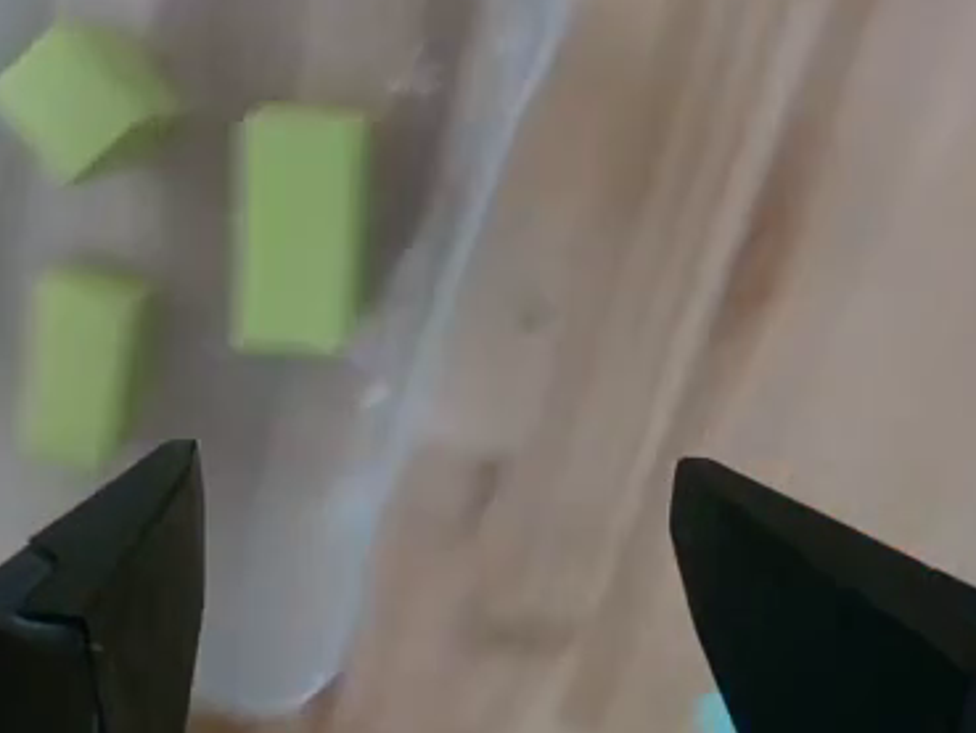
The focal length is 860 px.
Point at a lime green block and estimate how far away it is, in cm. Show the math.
Position in the image: (85, 101)
Edges: (34, 150), (140, 50)
Apparent size = sqrt((140 - 34)^2 + (150 - 50)^2) = 146 px
Real size ≈ 3.9 cm
Depth = focal length * real size / apparent size = 860 * 3.9 / 146 = 23.0 cm
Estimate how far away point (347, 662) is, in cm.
31.0
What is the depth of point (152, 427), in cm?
28.3
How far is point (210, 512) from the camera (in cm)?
29.3
